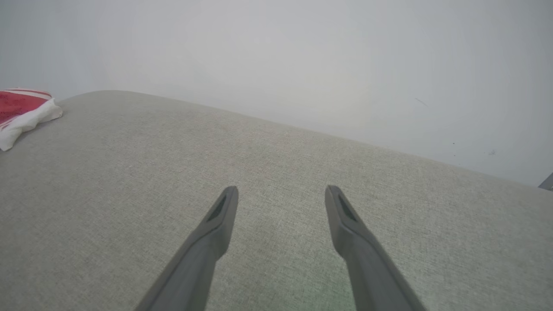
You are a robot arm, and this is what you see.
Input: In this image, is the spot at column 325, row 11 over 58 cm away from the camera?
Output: no
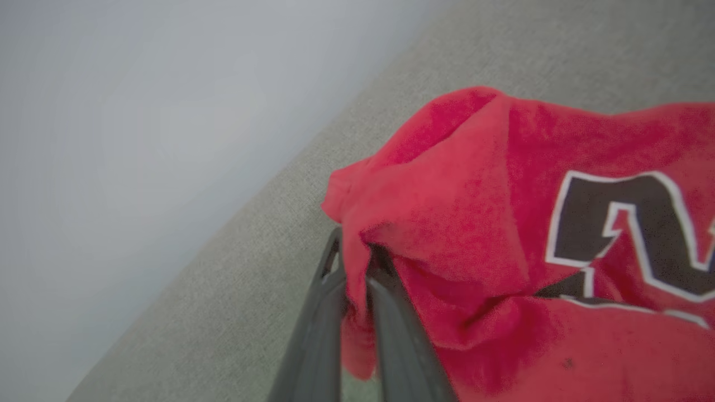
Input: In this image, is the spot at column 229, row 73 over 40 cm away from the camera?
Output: no
